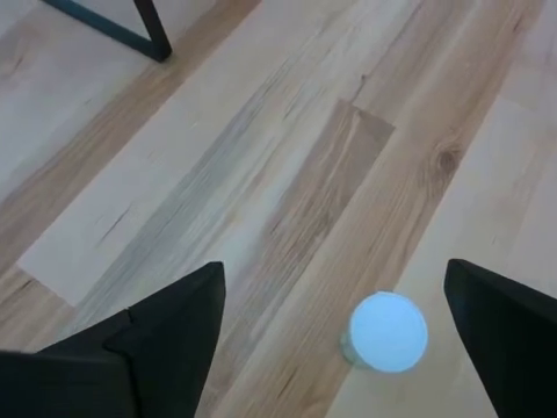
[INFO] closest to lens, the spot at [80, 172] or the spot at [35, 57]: The spot at [80, 172]
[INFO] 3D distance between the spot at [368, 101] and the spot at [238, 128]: 8.3 centimeters
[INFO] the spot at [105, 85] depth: 24.8 centimeters
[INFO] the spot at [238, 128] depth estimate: 23.2 centimeters
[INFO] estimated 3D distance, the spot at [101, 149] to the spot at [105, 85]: 4.7 centimeters
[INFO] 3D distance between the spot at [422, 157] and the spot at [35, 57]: 26.1 centimeters
